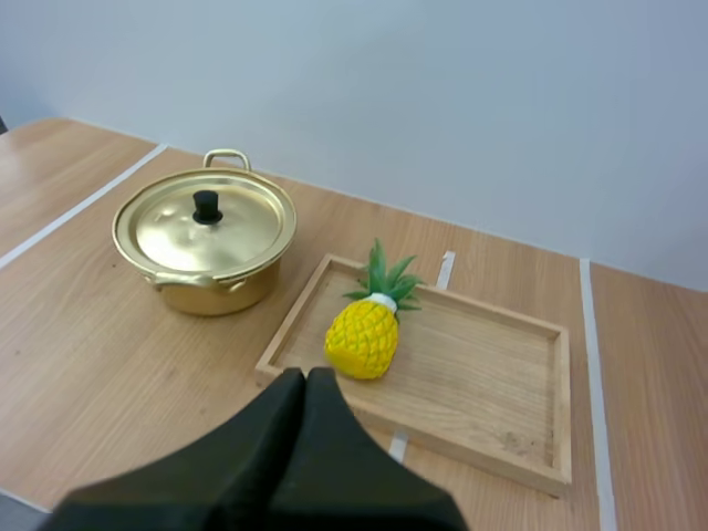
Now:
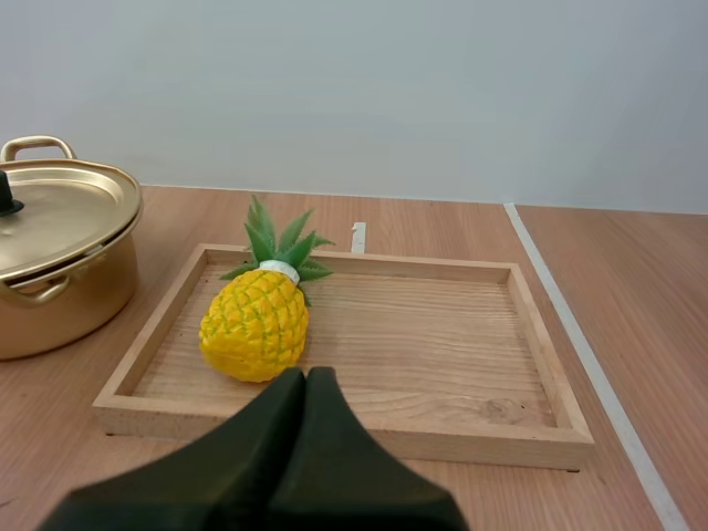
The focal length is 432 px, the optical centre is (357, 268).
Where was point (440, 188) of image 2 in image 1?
[527, 234]
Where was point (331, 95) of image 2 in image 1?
[451, 145]
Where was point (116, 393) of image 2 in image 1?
[268, 363]
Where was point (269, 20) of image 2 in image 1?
[415, 80]
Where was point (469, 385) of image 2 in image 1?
[498, 416]
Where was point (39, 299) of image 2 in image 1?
[230, 290]
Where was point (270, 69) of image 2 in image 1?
[406, 115]
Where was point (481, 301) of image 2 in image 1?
[529, 351]
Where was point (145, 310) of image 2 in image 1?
[283, 297]
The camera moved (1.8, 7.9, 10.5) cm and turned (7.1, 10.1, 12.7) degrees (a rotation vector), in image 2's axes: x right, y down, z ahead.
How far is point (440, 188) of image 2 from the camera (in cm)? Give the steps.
Match in image 1: (527, 234)
Lens distortion: small
Corrected for the turn = (527, 234) rotated by (-7.1, -10.1, -12.7) degrees = (439, 261)
Disparity in y = 261 - 188 = 73 px
Pixels from centre = 261 - 268 = -7 px
Depth = (focal length × move down - pixels from centre × move ahead) / disparity = (432 × 7.9 - (-7) × 10.5) / 73 = (3412.8 - (-73.5)) / 73 = 3486.3 / 73 = 47.8 cm
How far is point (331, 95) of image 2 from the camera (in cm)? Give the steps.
Match in image 1: (451, 145)
Lens distortion: small
Corrected for the turn = (451, 145) rotated by (-7.1, -10.1, -12.7) degrees = (350, 194)
Disparity in y = 194 - 95 = 99 px
Pixels from centre = 194 - 268 = -74 px
Depth = (focal length × move down - pixels from centre × move ahead) / disparity = (432 × 7.9 - (-74) × 10.5) / 99 = (3412.8 - (-777)) / 99 = 4189.8 / 99 = 42.3 cm
